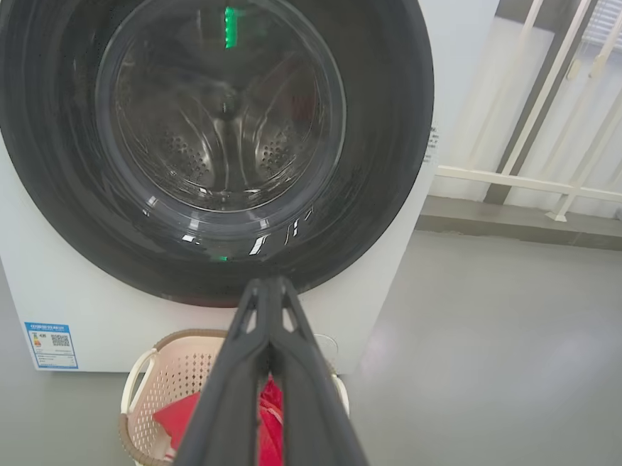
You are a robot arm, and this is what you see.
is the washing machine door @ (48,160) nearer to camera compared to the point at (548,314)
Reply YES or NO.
YES
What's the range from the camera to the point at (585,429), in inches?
28 inches
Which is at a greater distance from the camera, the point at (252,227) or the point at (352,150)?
the point at (252,227)
